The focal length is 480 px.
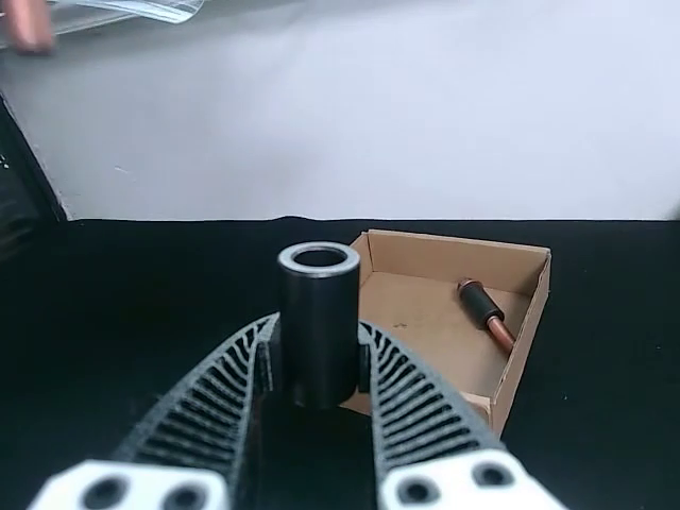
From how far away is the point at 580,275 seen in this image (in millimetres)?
389

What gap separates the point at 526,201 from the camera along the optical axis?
46.0cm

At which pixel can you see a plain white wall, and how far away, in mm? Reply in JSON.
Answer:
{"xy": [426, 106], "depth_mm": 448}

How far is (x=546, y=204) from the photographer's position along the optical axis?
17.90 inches

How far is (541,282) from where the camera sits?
33.6 centimetres

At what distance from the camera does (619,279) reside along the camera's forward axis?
37.3 centimetres

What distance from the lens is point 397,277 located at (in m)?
0.43

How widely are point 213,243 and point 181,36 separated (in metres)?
0.23

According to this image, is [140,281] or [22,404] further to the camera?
[140,281]

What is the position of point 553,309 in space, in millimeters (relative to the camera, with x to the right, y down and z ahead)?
(163, 47, 361)

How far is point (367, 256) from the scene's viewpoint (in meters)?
0.44

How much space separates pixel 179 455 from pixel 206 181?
53.2 centimetres

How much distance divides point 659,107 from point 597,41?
0.07m

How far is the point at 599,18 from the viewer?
371mm

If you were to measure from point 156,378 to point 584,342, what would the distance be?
1.062 ft

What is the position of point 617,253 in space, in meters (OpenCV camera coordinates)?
(0.235, 0.005, 0.403)

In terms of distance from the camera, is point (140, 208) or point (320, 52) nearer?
point (320, 52)
